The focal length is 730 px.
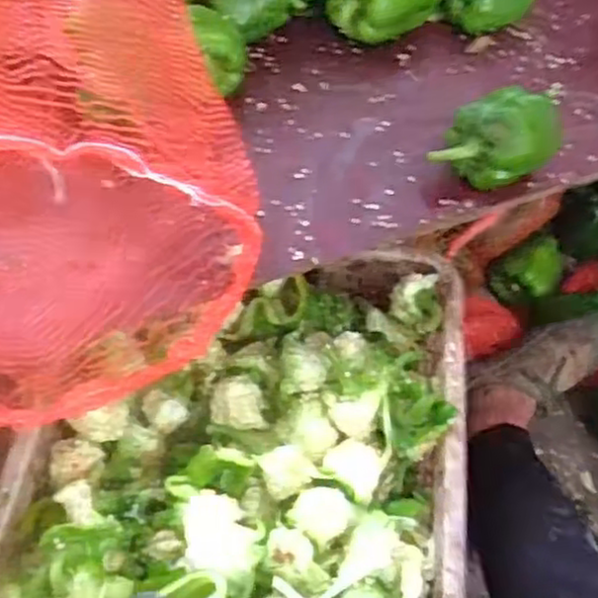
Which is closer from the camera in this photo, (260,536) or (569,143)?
(260,536)

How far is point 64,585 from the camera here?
50.7 cm

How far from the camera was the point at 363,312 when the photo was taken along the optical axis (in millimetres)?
739

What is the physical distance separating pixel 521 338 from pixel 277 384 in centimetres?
37.8

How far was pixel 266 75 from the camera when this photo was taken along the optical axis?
0.722m

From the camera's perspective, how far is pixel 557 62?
784mm

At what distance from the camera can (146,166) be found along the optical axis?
0.571m

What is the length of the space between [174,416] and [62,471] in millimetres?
102

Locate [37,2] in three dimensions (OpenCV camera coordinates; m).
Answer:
(-0.227, -0.257, 0.631)

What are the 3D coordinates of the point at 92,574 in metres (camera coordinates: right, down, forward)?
(-0.146, 0.195, 0.510)

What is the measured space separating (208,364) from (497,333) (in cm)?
40.1

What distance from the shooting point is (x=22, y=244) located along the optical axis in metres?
0.572

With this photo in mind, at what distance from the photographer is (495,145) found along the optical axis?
0.616 metres

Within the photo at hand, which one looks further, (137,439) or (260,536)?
(137,439)

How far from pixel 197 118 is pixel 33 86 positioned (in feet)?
0.469

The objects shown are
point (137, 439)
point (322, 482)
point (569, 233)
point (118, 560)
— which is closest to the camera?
point (118, 560)

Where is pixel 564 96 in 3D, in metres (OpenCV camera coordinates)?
(0.270, -0.205, 0.739)

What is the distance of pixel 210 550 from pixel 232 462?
0.068m

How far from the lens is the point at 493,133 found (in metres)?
0.615

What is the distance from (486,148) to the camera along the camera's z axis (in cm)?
62.3

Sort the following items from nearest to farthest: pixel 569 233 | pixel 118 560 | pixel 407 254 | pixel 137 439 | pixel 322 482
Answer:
pixel 118 560, pixel 322 482, pixel 137 439, pixel 407 254, pixel 569 233

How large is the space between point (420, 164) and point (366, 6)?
17.7 cm

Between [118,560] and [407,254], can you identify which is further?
[407,254]
